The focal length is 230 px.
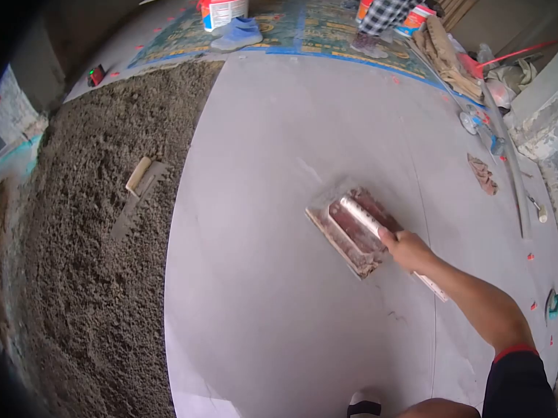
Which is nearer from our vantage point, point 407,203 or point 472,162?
point 407,203

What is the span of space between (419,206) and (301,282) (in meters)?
0.433

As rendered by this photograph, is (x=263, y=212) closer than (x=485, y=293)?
No

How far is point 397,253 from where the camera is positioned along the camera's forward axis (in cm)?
36.9

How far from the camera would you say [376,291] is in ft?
1.665

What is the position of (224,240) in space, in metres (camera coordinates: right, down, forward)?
(-0.140, 0.079, 0.552)

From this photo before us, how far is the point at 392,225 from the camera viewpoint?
477 millimetres

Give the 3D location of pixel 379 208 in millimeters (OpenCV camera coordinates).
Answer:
(239, -1, 496)

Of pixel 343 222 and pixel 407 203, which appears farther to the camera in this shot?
pixel 407 203

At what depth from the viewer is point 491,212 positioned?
1.923ft

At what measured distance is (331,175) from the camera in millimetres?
633

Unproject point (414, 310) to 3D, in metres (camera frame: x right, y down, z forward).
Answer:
(0.361, 0.278, 0.482)

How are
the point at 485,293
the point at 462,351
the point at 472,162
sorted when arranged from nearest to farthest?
the point at 485,293
the point at 462,351
the point at 472,162

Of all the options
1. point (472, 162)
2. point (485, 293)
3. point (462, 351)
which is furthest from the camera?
point (472, 162)

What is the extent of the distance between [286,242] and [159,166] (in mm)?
467

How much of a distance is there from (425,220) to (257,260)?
513mm

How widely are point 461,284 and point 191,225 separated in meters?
0.626

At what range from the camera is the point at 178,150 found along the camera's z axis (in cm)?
65.8

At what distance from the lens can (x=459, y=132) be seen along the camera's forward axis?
0.750 m

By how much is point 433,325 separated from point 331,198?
0.479 meters

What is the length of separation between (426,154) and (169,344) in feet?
3.374

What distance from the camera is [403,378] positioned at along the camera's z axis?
0.410 metres

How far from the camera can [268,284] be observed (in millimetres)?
518
